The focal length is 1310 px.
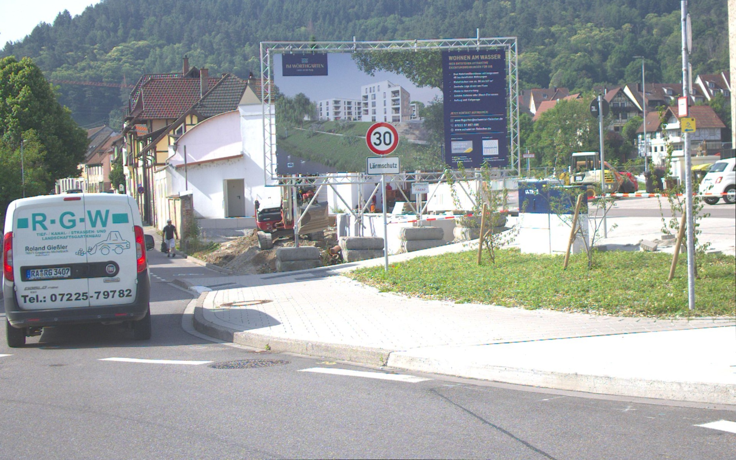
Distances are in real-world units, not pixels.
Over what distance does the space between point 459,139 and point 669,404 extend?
2446cm

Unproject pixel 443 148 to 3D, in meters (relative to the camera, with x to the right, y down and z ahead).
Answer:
(1.99, -1.96, 33.55)

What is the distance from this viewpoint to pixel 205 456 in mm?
7928

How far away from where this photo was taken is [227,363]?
1300cm

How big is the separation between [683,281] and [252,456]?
9.29 meters

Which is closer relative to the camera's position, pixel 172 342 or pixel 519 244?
pixel 172 342

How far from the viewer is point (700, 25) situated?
44.5 ft

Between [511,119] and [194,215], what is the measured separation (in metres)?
29.9

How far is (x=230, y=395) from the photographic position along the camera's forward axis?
34.6 feet

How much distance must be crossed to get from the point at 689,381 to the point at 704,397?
10.2 inches

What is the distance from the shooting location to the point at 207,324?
17.3m

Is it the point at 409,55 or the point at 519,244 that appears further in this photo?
the point at 409,55

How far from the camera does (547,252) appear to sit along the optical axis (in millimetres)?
22872

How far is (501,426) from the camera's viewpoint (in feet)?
29.4

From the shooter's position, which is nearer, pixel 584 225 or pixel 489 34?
pixel 584 225

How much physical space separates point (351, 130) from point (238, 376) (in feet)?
71.2

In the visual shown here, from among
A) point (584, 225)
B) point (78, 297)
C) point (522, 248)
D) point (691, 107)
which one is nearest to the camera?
point (691, 107)

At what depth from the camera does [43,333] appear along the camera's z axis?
15738 millimetres

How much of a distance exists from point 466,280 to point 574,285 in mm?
2230

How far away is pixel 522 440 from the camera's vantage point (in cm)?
843

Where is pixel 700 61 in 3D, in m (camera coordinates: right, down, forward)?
(3.48, -1.69, 13.65)

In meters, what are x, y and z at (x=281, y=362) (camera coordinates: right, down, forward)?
(-0.82, 1.34, 12.88)

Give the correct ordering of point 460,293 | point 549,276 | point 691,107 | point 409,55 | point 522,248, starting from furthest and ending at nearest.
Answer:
point 409,55 > point 522,248 > point 549,276 > point 460,293 > point 691,107
